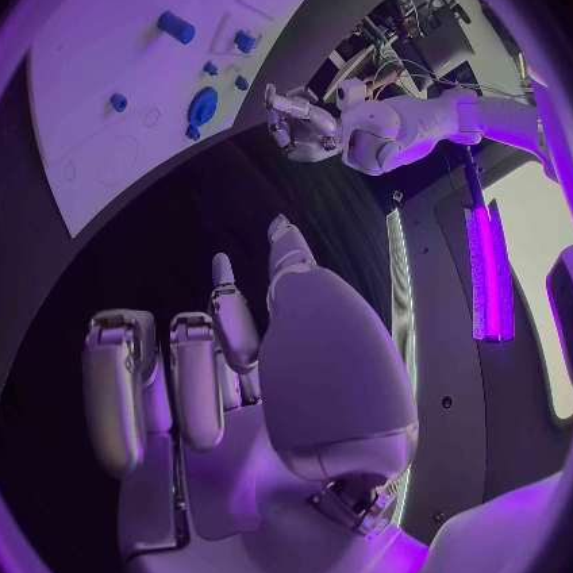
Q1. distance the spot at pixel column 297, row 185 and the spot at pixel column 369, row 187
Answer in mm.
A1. 1772 millimeters

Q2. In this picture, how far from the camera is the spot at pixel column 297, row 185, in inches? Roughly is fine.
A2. 41 inches

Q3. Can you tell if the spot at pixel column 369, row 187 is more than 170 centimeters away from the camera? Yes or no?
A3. yes

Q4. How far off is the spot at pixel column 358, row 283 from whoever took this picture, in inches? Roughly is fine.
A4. 49 inches

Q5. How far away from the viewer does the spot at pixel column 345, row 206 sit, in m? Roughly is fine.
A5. 1.45 meters

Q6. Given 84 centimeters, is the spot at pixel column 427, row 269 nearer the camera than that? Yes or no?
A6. no

